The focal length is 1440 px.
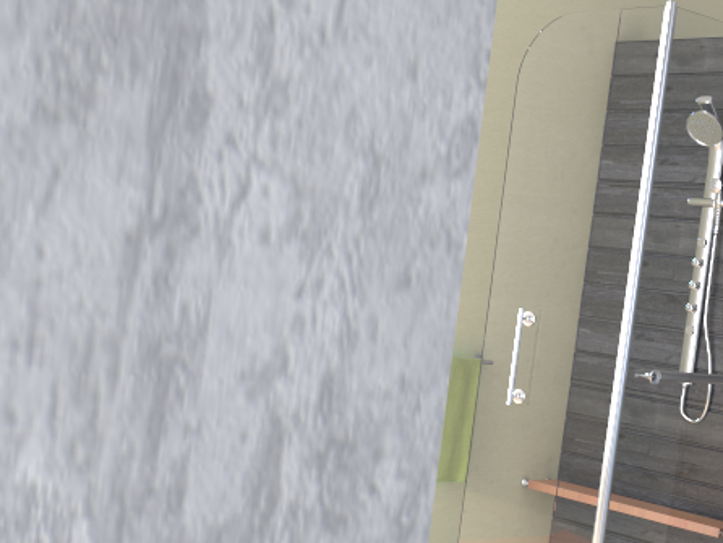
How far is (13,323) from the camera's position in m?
0.22

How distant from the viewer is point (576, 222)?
14.3 ft

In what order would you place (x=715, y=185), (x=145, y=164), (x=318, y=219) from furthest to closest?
(x=715, y=185)
(x=318, y=219)
(x=145, y=164)

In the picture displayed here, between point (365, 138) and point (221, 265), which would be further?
point (365, 138)

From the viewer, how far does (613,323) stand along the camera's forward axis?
424 cm

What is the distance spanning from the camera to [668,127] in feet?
13.9

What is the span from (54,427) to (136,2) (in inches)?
2.8

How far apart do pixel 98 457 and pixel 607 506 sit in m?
4.10

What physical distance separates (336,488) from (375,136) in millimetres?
67

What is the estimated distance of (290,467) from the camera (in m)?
0.27

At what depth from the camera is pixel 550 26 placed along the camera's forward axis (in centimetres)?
451

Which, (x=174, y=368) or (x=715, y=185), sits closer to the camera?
(x=174, y=368)

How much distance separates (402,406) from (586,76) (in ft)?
13.8

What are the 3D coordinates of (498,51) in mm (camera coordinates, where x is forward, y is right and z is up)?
(4971, 457, 741)

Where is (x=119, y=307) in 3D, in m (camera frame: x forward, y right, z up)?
(0.24, -0.04, -0.01)

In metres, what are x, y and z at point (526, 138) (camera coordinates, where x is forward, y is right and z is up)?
(4.54, 0.50, 0.41)

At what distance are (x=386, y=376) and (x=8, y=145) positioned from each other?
94 mm

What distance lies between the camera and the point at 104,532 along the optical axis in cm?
24

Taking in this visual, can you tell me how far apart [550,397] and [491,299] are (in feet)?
1.28

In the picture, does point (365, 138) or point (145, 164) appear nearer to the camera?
point (145, 164)

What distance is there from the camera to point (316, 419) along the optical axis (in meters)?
0.27

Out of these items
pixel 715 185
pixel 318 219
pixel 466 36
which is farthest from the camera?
pixel 715 185

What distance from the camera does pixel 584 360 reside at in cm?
430
